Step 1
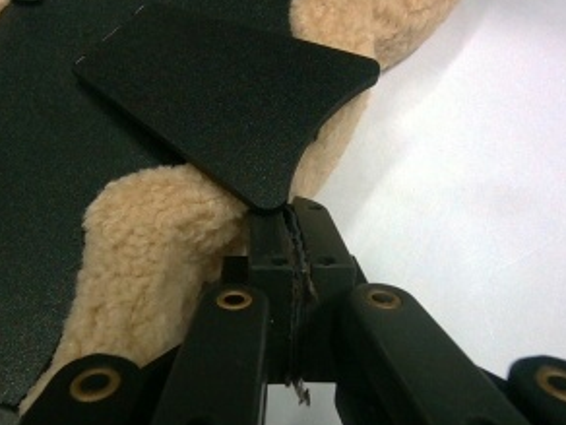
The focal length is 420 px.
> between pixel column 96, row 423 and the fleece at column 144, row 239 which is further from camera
fleece at column 144, row 239
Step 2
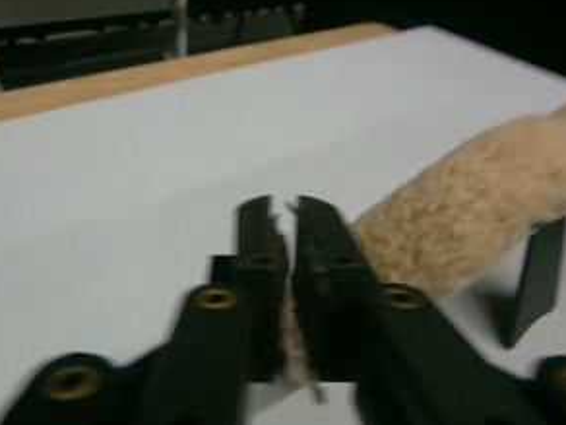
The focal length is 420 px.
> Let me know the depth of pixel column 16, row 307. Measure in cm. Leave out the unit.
19.4
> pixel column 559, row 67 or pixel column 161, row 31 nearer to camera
pixel column 559, row 67
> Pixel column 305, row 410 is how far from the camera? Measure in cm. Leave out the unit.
18.2
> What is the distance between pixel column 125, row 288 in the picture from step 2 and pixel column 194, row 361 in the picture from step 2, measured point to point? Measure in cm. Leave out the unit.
17.1
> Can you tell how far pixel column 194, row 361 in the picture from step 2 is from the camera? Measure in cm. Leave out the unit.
5.9
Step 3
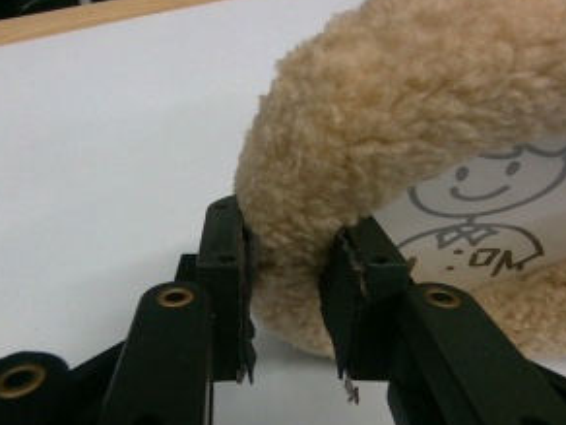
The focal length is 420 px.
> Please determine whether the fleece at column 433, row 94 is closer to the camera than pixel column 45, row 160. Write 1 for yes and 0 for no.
1
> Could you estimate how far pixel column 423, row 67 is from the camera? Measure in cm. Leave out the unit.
8.1
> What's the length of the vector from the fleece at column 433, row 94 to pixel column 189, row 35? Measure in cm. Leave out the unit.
26.8
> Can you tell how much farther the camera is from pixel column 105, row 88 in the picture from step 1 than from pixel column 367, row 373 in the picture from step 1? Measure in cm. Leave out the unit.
4.0
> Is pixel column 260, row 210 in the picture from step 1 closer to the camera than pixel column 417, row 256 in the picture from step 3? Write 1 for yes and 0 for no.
1
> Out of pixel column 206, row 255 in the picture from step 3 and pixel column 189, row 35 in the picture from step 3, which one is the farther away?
pixel column 189, row 35 in the picture from step 3
